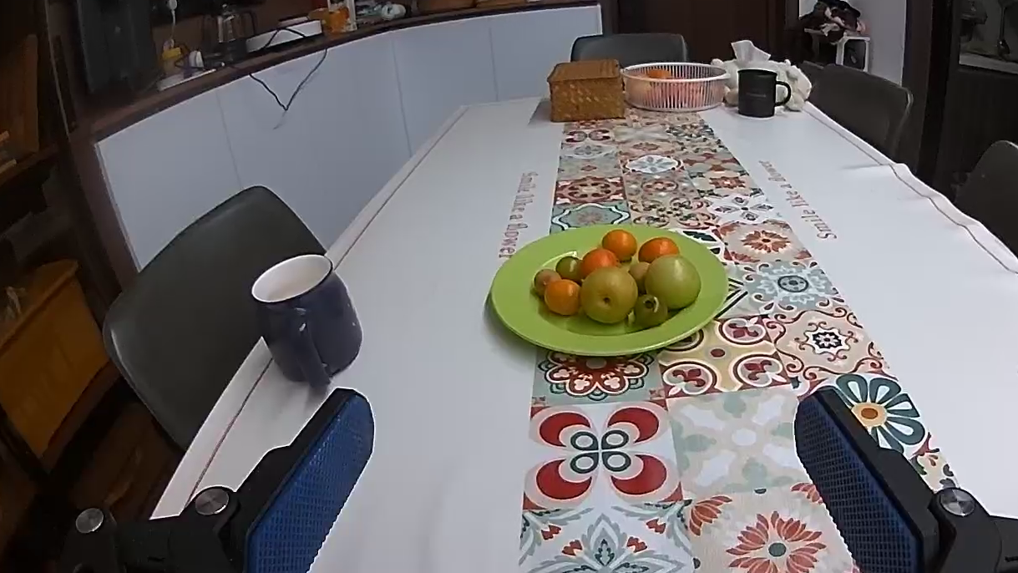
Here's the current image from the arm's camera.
### i need the depth for the wicker box at pixel (587, 88)
Give it in inches. Roughly is fine.
41 inches.

### I need the width of the fruit at pixel (610, 292). Give it in inches. Roughly is fine.
2 inches.

### I'm wondering how far the black mug at pixel (758, 85) is from the dark mug at pixel (304, 307). Give it in inches. Roughly is fine.
38 inches.

### Not the pixel distance, the real one: how far is the fruit at pixel (610, 292) from the wicker box at pixel (587, 88), in inches? Roughly is fine.
29 inches.

